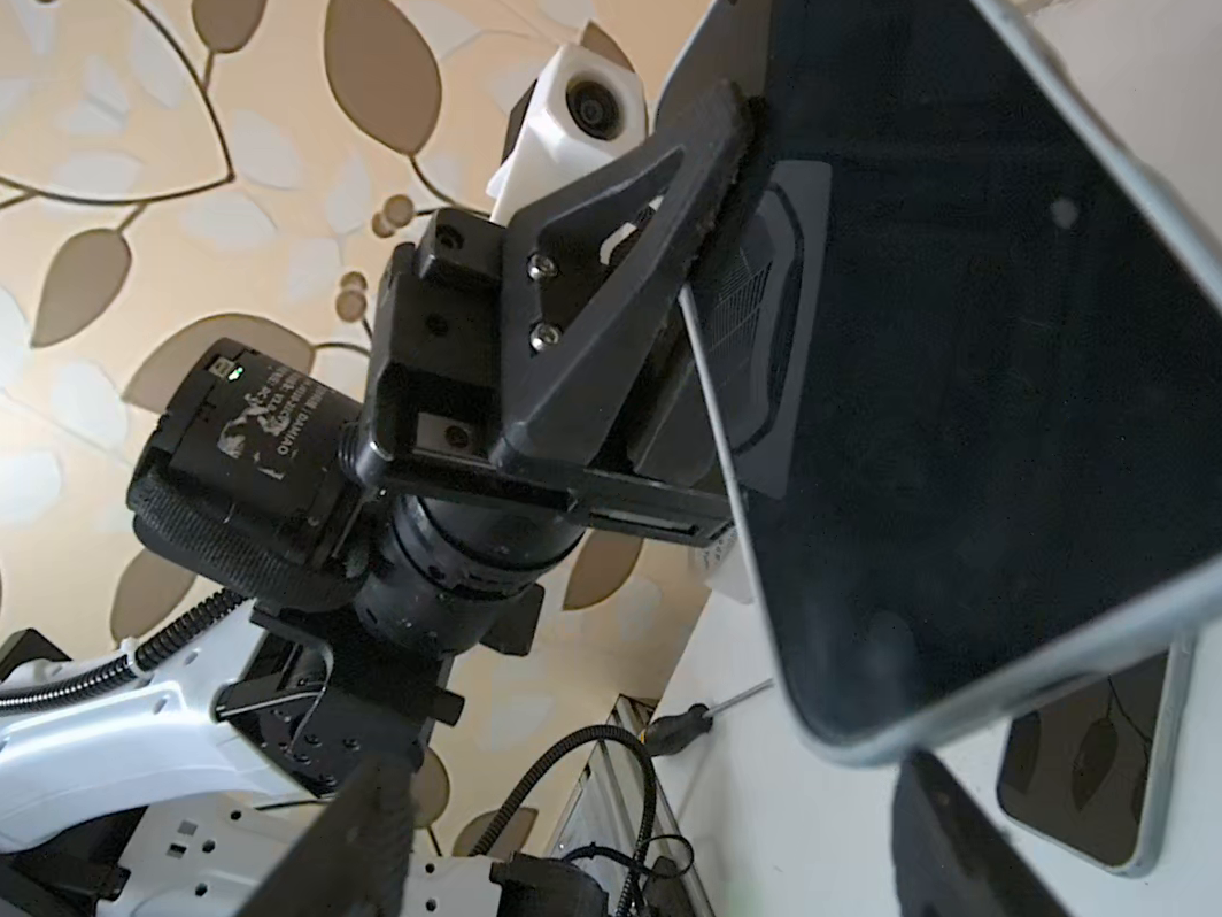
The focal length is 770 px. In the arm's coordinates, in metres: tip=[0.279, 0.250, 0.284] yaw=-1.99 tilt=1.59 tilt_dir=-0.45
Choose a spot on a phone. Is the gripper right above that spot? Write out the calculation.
Phone: pixel (1083, 785)
Spot straight below the gripper: below the image
Error right in the image ≈ -0.070 m
Error up in the image ≈ 0.157 m
Image right, in the arm's axes = (cos(yaw), sin(yaw)) = (cos(-1.99), sin(-1.99)) = (-0.407, -0.913)
Image up, in the arm's axes = (-sin(yaw), cos(yaw)) = (0.913, -0.407)
Move = error right · image right + error up · image up = -0.070 · (-0.407, -0.913) + 0.157 · (0.913, -0.407) = (0.172, 0.000) m
New position = tip + move = (0.279, 0.250) + (0.172, 0.000) = (0.451, 0.250) m
Distance to move = √(0.172² + 0.000²) = 0.172 m
Lined up (within 0.02 m)? 0.172 ≥ 0.02, so no
